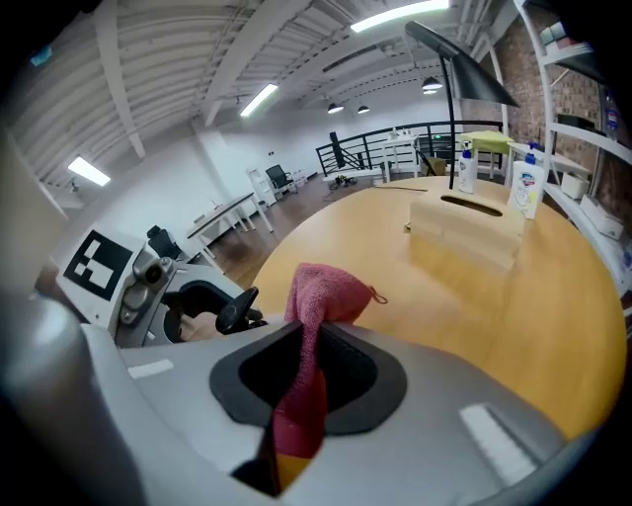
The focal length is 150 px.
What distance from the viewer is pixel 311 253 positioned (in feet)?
1.363

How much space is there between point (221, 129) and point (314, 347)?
4620mm

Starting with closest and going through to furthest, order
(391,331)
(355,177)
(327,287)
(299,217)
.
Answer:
1. (327,287)
2. (391,331)
3. (299,217)
4. (355,177)

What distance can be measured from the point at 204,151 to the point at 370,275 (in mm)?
4230

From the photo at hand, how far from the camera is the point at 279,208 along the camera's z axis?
11.558 feet

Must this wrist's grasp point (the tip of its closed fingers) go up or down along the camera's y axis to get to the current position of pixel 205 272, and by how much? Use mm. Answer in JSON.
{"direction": "up", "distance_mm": 25}

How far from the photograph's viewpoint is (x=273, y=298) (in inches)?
12.92

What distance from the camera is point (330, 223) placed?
509 mm

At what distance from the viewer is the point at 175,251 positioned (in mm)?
2323

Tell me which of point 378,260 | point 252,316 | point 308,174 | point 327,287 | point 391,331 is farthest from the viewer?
point 308,174

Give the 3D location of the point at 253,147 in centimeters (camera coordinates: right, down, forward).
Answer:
(-165.2, -273.8, 341.7)

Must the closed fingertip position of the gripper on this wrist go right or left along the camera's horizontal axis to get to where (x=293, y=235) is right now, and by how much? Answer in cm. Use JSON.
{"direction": "left", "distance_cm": 6.7}

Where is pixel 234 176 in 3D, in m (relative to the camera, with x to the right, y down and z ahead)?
(-2.000, -1.814, 3.261)

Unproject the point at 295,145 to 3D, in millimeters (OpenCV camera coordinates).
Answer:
(-586, -3274, 4164)

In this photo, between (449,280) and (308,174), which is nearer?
(449,280)

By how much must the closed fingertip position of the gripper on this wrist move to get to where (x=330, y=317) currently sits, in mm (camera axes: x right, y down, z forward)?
(19, 0, 1)

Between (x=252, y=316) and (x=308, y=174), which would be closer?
(x=252, y=316)

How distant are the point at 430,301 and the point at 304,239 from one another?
0.381m

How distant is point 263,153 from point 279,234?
9.403 ft

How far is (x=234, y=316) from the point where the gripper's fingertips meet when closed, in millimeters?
63

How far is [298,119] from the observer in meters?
3.931

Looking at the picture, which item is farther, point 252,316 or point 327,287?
point 252,316

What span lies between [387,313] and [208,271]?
264 mm

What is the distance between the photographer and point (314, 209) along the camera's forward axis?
2.691m

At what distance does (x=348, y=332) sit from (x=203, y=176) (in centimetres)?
412.1

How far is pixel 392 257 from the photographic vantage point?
0.985 feet

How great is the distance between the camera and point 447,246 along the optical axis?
246mm
